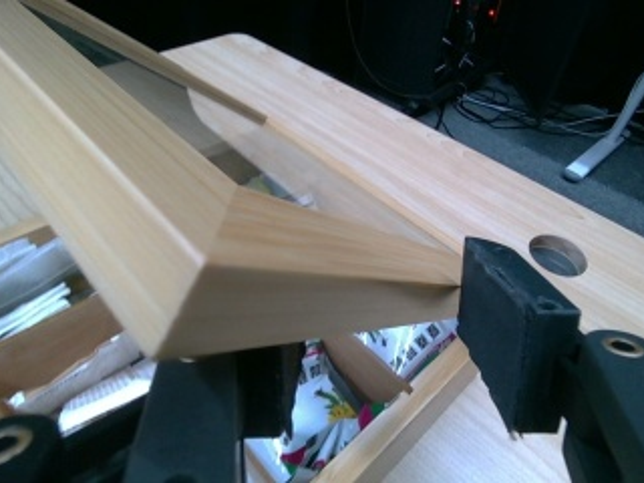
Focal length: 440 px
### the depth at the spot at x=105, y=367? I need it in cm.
23.6 cm

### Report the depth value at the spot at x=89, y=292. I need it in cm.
26.5 cm

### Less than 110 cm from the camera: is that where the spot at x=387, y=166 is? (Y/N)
Y

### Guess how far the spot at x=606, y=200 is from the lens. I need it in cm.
149.3 cm

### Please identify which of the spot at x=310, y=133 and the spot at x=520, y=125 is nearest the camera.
The spot at x=310, y=133

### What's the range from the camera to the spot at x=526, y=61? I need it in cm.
170.5 cm

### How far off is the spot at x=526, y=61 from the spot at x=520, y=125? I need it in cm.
25.5 cm

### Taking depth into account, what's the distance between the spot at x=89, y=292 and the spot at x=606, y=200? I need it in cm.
169.2 cm

